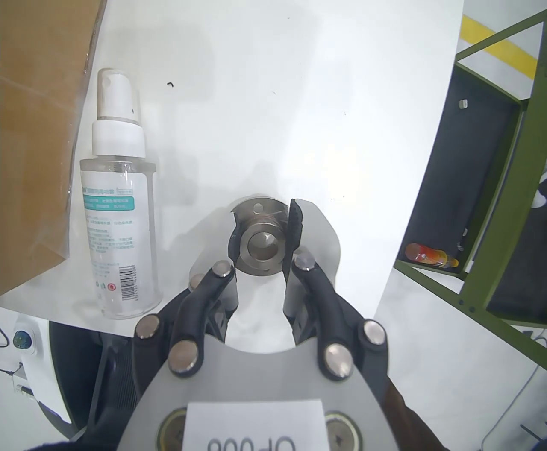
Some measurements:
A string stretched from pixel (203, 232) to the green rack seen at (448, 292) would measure 56 cm.
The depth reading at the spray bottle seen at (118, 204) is 11 cm.
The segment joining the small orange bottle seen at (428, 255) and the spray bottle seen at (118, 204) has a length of 87 cm.
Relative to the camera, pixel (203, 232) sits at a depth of 15 cm.
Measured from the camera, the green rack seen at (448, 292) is 44 cm away.
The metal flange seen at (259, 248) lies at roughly 13 cm from the camera.
